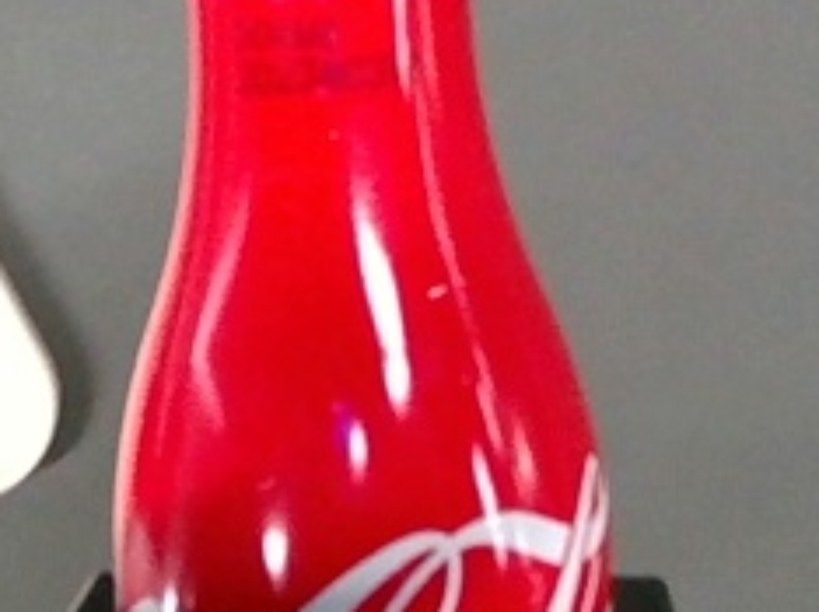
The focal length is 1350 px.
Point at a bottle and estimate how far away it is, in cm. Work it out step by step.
Pixel: (365, 508)
Opposite edges: (138, 372), (575, 372)
Apparent size = 575 − 138 = 437 px
Actual size ≈ 4.0 cm
Depth = focal length × actual size / apparent size = 1350 × 4.0 / 437 = 12.4 cm
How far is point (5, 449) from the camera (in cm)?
42.9
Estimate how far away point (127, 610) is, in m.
0.126
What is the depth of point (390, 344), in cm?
11.4
